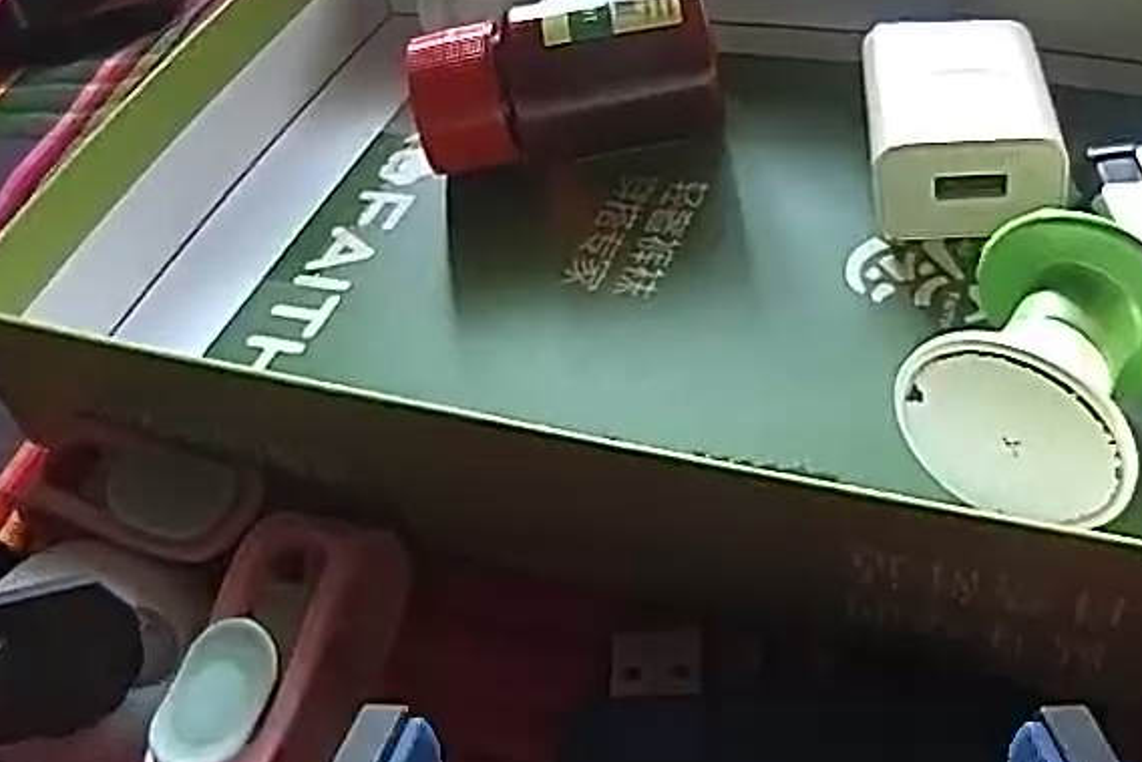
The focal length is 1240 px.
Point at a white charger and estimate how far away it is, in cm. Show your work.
Pixel: (962, 119)
Edges: (869, 136), (1057, 120)
Span in pixels = √((1057 - 869)² + (136 - 120)²) = 189 px
True span ≈ 3.2 cm
Distance from the camera = focal length × true span / span in pixels = 1240 × 3.2 / 189 = 21.0 cm
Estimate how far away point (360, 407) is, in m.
0.15
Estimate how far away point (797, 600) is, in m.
0.15
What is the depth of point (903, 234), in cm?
20.8
